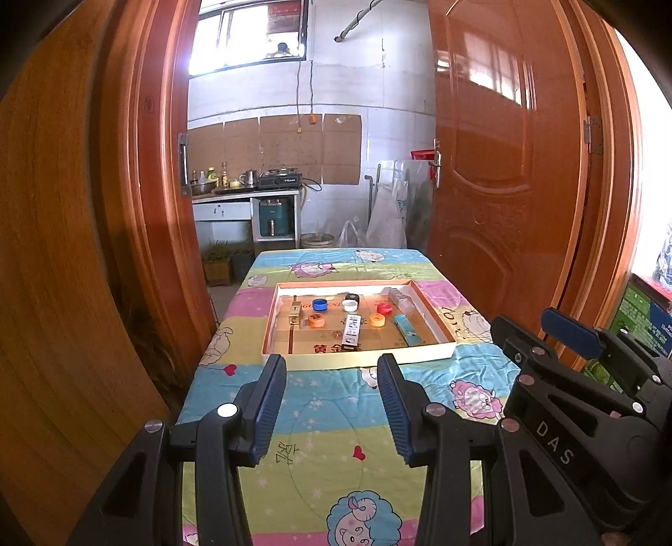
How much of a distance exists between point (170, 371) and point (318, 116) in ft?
7.47

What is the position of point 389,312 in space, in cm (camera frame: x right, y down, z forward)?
(11.0, 3.6, 49.8)

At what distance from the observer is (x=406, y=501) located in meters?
0.19

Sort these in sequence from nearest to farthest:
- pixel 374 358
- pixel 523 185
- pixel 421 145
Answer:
pixel 374 358 < pixel 523 185 < pixel 421 145

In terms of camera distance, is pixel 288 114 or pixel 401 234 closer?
pixel 401 234

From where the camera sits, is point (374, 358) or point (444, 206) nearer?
point (374, 358)

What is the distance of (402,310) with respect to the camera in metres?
0.50

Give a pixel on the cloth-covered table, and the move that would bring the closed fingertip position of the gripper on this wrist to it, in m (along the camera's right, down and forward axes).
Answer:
(318, 420), offset (-0.018, 0.121, 0.162)

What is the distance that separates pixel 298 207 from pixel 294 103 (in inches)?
39.55

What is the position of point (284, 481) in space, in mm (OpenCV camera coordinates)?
(-51, 197, 216)

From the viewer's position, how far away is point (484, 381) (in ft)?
1.09

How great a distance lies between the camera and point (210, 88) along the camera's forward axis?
1612 millimetres

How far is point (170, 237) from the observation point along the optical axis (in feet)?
0.98

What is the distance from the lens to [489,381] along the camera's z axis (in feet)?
1.09

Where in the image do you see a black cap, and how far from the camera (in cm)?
(354, 297), 53.2 cm

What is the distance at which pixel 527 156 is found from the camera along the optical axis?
0.51m

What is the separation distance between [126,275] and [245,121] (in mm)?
2234

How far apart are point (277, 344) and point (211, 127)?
2.36 meters

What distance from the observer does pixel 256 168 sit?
2.02 meters
